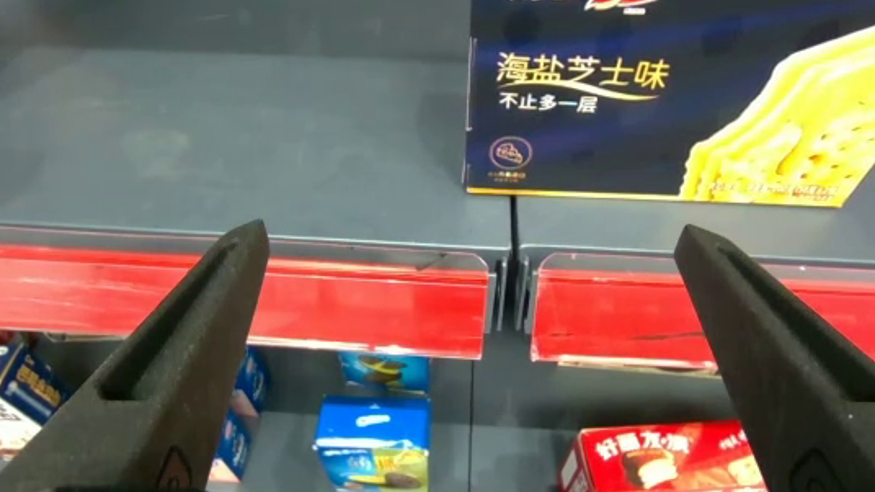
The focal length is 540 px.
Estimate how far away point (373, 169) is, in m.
0.245
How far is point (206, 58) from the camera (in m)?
0.303
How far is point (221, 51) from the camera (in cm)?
30.8
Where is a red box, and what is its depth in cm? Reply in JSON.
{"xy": [660, 474], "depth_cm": 44.5}
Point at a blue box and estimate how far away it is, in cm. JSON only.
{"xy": [373, 429], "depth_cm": 45.0}
